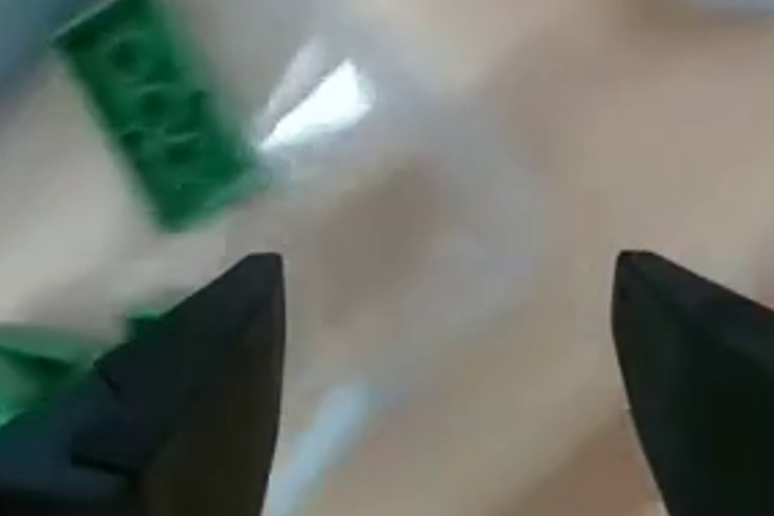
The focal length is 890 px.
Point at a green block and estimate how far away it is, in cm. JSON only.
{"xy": [127, 53], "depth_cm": 24.4}
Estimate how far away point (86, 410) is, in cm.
6.6
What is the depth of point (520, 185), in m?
0.264
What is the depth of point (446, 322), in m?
0.265
